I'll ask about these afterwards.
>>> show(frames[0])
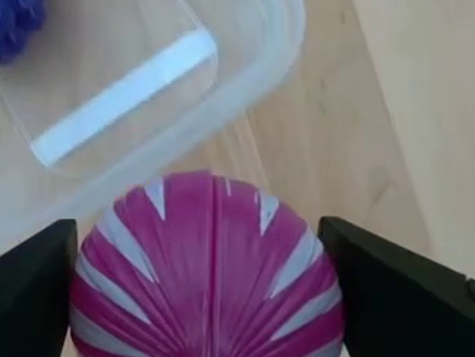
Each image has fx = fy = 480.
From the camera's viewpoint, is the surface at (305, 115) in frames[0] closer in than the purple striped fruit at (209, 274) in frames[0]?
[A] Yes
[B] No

[B]

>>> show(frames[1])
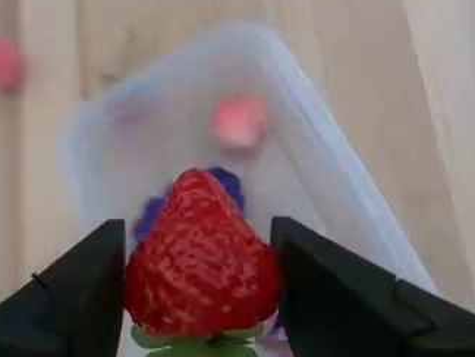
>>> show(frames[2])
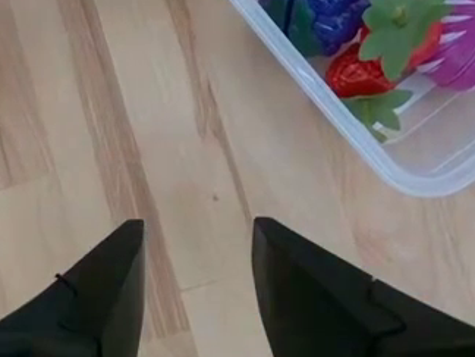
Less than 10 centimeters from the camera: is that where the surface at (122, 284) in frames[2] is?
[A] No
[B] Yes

[B]

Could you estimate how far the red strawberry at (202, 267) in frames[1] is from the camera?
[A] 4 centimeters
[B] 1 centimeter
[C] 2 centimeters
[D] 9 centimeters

[D]

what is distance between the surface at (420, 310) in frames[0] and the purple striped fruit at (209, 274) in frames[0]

3 centimeters

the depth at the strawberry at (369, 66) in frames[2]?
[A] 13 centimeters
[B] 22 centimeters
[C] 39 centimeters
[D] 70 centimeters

[B]

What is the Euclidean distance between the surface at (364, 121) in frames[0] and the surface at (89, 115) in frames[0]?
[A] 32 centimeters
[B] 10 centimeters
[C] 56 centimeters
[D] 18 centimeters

[B]

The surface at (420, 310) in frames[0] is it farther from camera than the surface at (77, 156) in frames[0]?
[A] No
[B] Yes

[A]

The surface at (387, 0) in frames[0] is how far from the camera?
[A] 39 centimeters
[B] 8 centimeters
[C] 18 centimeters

[C]

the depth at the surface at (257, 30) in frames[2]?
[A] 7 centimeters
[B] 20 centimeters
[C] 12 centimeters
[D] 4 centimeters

[B]

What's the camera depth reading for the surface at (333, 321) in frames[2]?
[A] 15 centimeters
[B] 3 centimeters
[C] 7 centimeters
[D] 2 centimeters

[C]

